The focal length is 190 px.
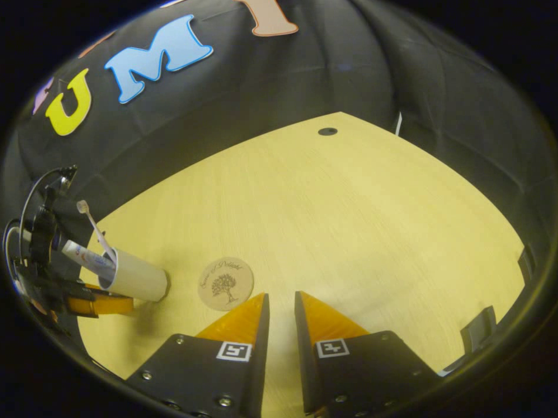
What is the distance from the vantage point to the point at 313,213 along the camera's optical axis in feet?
0.982

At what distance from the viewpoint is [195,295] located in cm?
24.1

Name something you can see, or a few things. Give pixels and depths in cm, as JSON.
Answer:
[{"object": "coaster", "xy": [225, 284], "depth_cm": 24.3}, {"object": "cup", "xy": [139, 282], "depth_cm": 20.4}]

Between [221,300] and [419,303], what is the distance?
0.854ft

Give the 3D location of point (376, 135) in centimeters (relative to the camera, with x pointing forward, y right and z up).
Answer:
(42.2, 26.3, 22.5)

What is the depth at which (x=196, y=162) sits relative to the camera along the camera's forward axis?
1.969 ft

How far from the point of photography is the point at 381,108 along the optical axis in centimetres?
56.8

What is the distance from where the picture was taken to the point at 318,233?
270mm

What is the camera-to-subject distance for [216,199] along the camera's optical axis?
1.332 feet

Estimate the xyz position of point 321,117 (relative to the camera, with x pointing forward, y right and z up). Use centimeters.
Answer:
(59.0, 15.1, 37.3)

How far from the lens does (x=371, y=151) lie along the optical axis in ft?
1.234

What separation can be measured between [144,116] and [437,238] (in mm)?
796

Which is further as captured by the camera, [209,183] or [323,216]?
[209,183]

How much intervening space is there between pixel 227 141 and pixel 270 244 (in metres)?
0.466

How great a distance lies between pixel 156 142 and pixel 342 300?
688mm

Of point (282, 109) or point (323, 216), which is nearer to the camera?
point (323, 216)

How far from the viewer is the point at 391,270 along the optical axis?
195 millimetres
